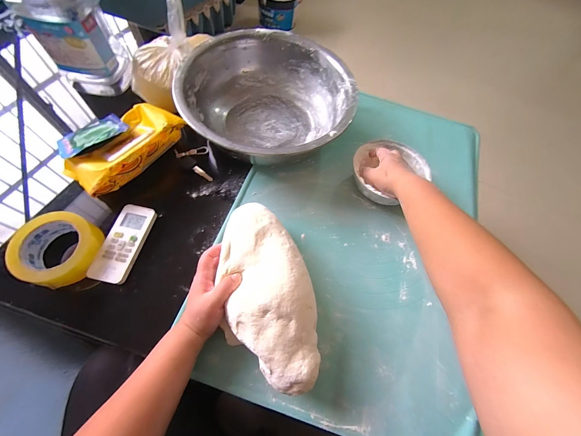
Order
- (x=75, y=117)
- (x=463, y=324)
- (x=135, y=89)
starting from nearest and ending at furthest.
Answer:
(x=463, y=324) → (x=135, y=89) → (x=75, y=117)

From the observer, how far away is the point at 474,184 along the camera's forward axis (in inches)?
21.68

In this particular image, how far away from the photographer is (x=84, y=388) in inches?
13.66

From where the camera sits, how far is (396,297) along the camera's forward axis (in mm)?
423

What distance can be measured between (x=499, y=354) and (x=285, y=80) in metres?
0.633

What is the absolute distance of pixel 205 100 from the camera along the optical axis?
541 millimetres

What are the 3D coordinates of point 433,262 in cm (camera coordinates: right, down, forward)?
(17.1, 5.3, 29.2)

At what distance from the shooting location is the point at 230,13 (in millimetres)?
1460

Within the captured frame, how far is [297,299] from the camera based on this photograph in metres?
0.313

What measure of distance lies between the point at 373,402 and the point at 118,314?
1.333 feet

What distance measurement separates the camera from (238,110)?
1.881 ft

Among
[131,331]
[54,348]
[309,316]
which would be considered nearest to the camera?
[309,316]

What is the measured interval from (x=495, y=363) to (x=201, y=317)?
0.995 ft

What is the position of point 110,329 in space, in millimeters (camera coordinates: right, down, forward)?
(-273, 169, 371)

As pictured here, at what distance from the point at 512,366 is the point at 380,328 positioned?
225mm

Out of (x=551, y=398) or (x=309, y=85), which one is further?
(x=309, y=85)

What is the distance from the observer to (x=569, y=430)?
0.494ft

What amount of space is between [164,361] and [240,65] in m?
0.603

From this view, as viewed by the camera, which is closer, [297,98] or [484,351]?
[484,351]

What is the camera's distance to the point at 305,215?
476 mm

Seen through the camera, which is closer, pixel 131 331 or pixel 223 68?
pixel 131 331

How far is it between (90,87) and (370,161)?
0.728 metres

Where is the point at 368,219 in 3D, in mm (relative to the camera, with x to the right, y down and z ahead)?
(154, 3, 486)
